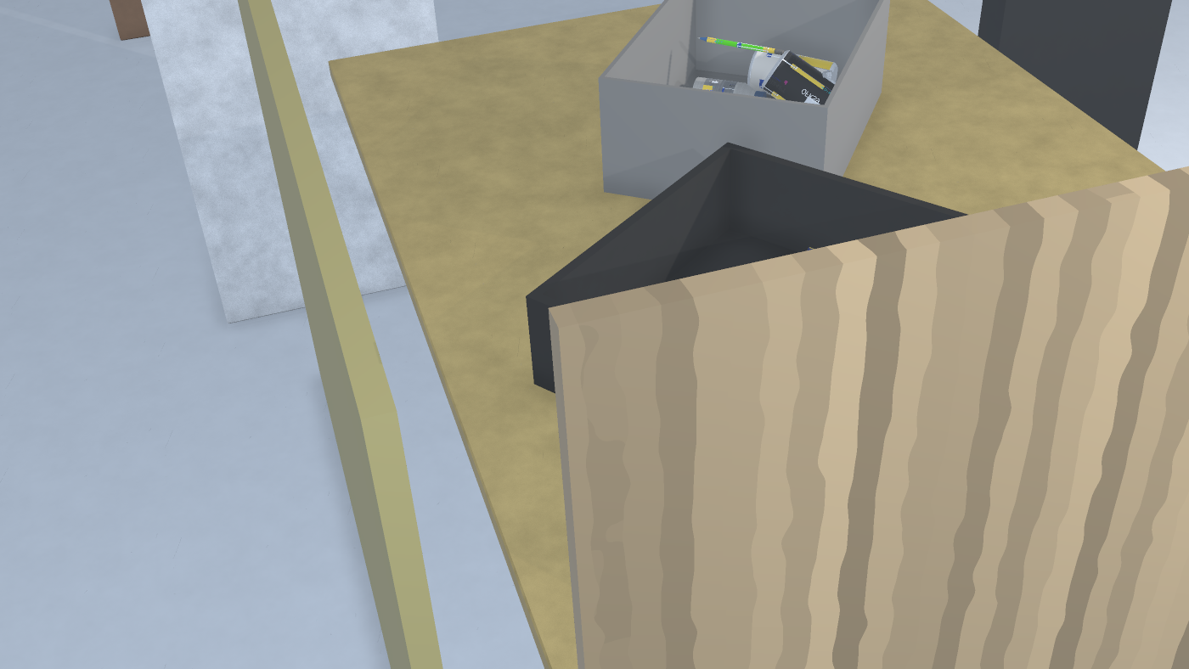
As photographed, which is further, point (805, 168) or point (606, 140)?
point (606, 140)

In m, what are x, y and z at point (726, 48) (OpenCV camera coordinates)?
(0.206, -0.446, 2.017)

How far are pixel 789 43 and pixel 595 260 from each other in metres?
0.711

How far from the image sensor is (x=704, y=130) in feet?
5.435

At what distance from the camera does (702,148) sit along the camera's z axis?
1674 mm

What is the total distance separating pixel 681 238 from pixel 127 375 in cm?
143.4

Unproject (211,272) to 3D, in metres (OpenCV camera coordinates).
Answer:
(-0.843, -0.137, 2.844)

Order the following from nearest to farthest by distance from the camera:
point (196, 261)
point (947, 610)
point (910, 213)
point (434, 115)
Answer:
point (947, 610) < point (910, 213) < point (434, 115) < point (196, 261)

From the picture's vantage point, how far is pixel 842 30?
1929 millimetres

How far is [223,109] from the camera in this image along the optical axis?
7.926ft

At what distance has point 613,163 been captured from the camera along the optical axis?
173.8 centimetres

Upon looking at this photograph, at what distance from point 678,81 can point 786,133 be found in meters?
0.405

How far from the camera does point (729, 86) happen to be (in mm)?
1901

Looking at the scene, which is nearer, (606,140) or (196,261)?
(606,140)

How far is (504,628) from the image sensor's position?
2.000 metres

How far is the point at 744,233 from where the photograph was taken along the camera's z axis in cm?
166.5

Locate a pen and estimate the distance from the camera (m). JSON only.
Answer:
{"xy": [742, 45], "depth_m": 1.877}

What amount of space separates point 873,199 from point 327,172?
1.356m
